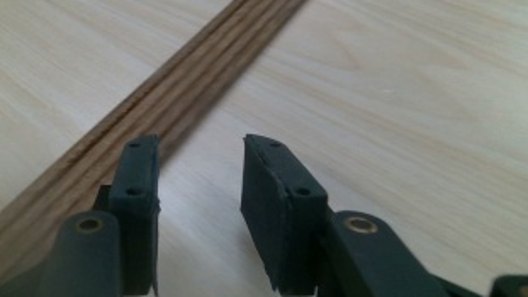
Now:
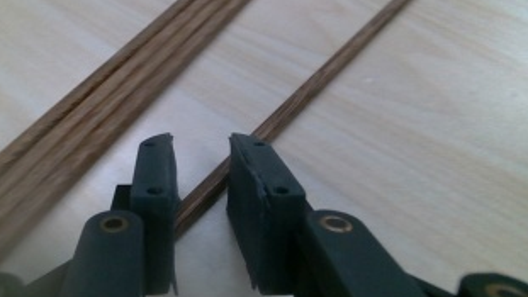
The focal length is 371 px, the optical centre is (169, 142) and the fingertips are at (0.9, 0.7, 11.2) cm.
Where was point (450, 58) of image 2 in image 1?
[465, 68]
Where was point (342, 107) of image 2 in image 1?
[360, 116]
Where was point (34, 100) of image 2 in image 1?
[84, 115]
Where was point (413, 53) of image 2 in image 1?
[429, 65]
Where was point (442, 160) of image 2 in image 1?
[458, 163]
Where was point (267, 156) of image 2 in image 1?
[284, 157]
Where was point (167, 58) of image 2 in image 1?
[200, 75]
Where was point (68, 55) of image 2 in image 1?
[112, 74]
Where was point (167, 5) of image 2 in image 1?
[199, 28]
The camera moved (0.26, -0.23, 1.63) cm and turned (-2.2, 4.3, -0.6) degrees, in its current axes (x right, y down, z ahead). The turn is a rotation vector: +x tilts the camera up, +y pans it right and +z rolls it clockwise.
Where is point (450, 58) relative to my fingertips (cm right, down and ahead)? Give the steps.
Same point in image 1: (465, 68)
Lens distortion: small
Without the rotation = (465, 68) rotated by (2.2, -4.3, 0.6) degrees = (425, 60)
Disparity in x = 425 - 450 = -25 px
Pixels from centre = 425 - 169 = 256 px
Depth = (focal length * move right - pixels from centre * move ahead) / disparity = (371 * 0.26 - 256 * 1.63) / (-25) = (96.46 - 417.28) / (-25) = -320.82 / (-25) = 12.8 cm
Right of the camera = (x - centre x) * depth / focal length = (450 - 169) * 12.8 / 371 = 9.7 cm
Down from the camera = (y - centre y) * depth / focal length = (58 - 142) * 12.8 / 371 = -2.9 cm
From the fingertips = (right, down, depth) - fingertips = (9.7, -2.9, 12.8) - (0.9, 0.7, 11.2) = (8.8, -3.6, 1.6) cm
Between the fingers? no
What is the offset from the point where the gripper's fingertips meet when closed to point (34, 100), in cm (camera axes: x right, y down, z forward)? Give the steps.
Same point in image 1: (84, 115)
Lens distortion: small
Without the rotation = (84, 115) rotated by (2.2, -4.3, 0.6) degrees = (54, 99)
Disparity in x = 54 - 34 = 20 px
Pixels from centre = 54 - 169 = -115 px
Depth = (focal length * move right - pixels from centre * move ahead) / disparity = (371 * 0.26 - (-115) * 1.63) / 20 = (96.46 - (-187.45)) / 20 = 283.91 / 20 = 14.2 cm
Right of the camera = (x - centre x) * depth / focal length = (34 - 169) * 14.2 / 371 = -5.2 cm
Down from the camera = (y - centre y) * depth / focal length = (100 - 142) * 14.2 / 371 = -1.6 cm
From the fingertips = (right, down, depth) - fingertips = (-5.2, -1.6, 14.2) - (0.9, 0.7, 11.2) = (-6.1, -2.3, 3.0) cm
Between the fingers? no
